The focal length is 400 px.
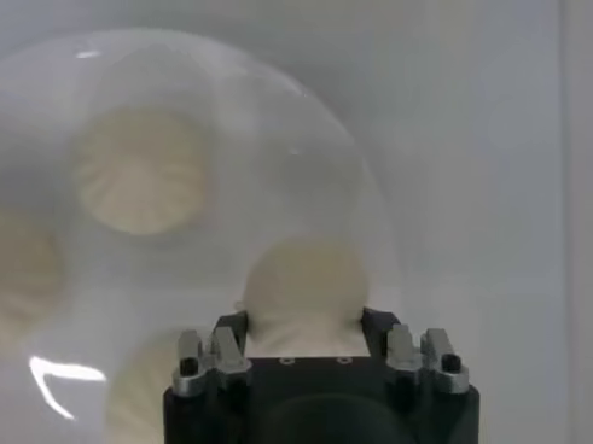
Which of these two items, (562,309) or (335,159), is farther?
(562,309)

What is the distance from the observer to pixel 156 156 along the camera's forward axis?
239mm

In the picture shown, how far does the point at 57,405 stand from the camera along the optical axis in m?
0.236

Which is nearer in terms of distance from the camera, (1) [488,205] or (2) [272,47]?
(2) [272,47]

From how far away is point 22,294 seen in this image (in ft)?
0.766

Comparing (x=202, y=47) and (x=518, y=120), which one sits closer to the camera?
(x=202, y=47)

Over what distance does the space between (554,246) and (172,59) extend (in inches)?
13.26

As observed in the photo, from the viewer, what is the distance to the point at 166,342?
0.259 metres

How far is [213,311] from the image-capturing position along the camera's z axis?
266 millimetres

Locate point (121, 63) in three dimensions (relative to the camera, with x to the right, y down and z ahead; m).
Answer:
(-0.101, -0.092, 0.228)

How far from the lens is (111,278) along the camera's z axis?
25.3 centimetres

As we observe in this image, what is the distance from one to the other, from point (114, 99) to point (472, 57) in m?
0.270

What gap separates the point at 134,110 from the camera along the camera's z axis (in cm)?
23.6

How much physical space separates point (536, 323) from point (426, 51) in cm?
24.4

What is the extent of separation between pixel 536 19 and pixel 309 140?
0.239 meters

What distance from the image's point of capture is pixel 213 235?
0.842ft

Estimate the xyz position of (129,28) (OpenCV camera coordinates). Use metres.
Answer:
(-0.096, -0.111, 0.226)

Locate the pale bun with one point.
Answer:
[306, 284]
